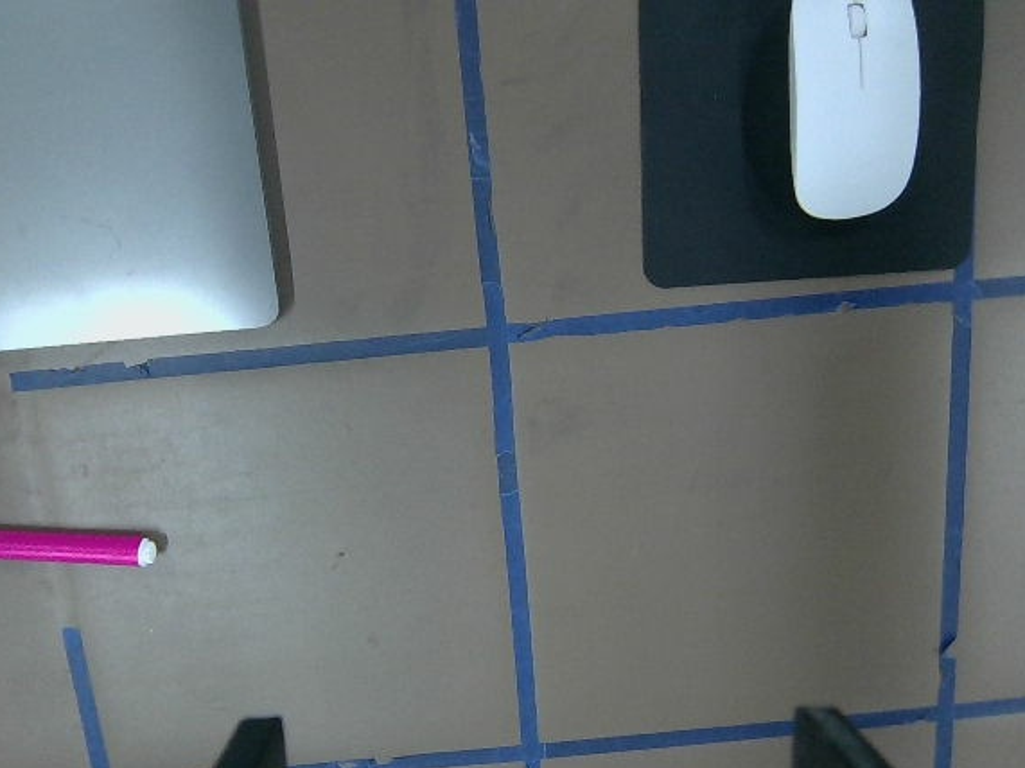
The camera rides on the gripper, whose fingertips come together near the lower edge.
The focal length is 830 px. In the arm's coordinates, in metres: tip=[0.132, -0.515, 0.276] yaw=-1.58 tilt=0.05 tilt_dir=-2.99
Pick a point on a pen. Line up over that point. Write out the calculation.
Pen: pixel (29, 542)
Where the gripper would land: (491, 456)
Offset right in the picture ≈ -0.243 m
Offset up in the picture ≈ -0.037 m
Picture right, in the arm's axes = (cos(yaw), sin(yaw)) = (cos(-1.58), sin(-1.58)) = (-0.009, -1.000)
Picture up, in the arm's axes = (-sin(yaw), cos(yaw)) = (1.000, -0.009)
Move = offset right × picture right + offset up × picture up = -0.243 × (-0.009, -1.000) + (-0.037) × (1.000, -0.009) = (-0.035, 0.243) m
Target = tip + move = (0.132, -0.515) + (-0.035, 0.243) = (0.097, -0.272) m
Distance to move = √((-0.035)² + 0.243²) = 0.246 m
Lined up before moving (within 0.02 m)? 0.246 ≥ 0.02, so no
